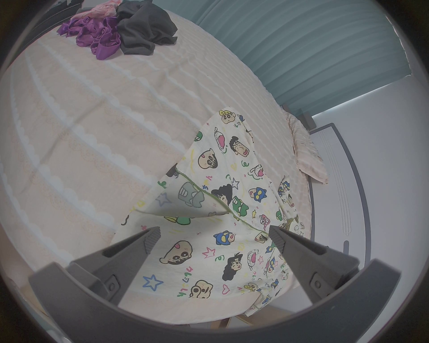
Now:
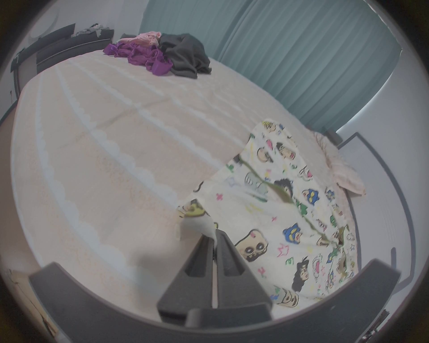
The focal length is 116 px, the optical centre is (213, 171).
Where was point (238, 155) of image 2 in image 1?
[175, 165]
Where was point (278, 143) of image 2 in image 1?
[233, 137]
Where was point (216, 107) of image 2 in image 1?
[162, 99]
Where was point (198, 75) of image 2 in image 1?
[156, 48]
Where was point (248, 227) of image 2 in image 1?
[174, 241]
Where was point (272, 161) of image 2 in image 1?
[216, 166]
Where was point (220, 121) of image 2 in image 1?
[162, 120]
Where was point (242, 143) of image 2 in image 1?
[185, 147]
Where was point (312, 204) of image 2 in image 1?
[258, 201]
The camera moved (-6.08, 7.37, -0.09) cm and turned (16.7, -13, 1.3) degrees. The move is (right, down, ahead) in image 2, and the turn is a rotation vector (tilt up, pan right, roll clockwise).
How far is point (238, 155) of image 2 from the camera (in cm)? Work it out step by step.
Match in image 1: (175, 165)
Lens distortion: small
Without the rotation = (175, 165) rotated by (-16.7, 13, -1.3) degrees = (202, 200)
Parallax in y = 200 − 155 = 45 px
Pixels from centre = 200 − 171 = 29 px
Depth = (focal length × move down − pixels from centre × move ahead) ÷ parallax = (116 × 7.37 − 29 × (-0.09)) ÷ 45 = (854.92 − (-2.61)) ÷ 45 = 857.53 ÷ 45 = 19.1 cm
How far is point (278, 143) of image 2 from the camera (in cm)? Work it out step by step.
Match in image 1: (233, 137)
Lens distortion: too large to triangulate
Depth by eye ≈ 29.0 cm
